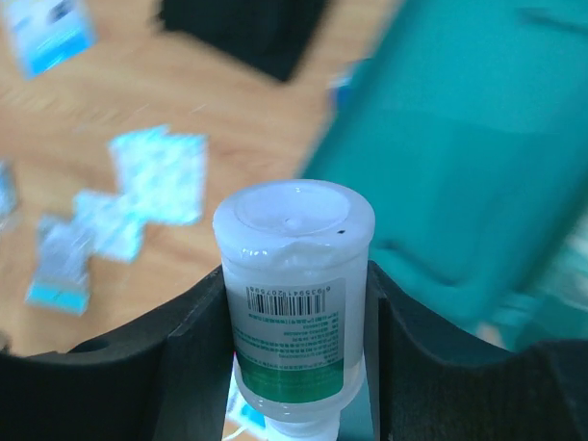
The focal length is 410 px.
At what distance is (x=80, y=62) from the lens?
0.46 meters

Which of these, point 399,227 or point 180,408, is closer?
point 180,408

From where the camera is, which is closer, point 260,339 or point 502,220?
point 260,339

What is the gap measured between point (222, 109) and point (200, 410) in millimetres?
351

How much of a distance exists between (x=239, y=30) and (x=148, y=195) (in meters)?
0.19

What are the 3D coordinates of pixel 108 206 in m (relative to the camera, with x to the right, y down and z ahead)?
(-0.198, -0.015, 0.455)

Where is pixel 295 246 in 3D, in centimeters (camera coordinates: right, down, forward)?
(0.1, 0.6, 10.2)

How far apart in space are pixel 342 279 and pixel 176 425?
5.0cm

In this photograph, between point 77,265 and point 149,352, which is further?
point 77,265

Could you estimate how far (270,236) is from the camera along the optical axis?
0.11 m

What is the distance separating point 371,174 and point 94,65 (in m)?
0.34

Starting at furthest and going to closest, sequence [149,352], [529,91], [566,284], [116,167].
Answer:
[116,167]
[566,284]
[529,91]
[149,352]

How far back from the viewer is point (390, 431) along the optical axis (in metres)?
0.09

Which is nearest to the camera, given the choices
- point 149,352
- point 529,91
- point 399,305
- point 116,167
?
point 149,352

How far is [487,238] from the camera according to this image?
249mm

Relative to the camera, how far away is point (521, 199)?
242 millimetres

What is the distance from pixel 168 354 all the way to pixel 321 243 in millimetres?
43

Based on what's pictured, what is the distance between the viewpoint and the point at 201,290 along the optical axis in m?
0.11

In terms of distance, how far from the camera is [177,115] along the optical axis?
42.4 centimetres

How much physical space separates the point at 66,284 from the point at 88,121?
0.588 ft

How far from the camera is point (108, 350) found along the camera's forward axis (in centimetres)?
7.2

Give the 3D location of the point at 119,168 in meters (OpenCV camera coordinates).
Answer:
(-0.184, -0.055, 0.448)

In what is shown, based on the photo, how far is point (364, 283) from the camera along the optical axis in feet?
0.38
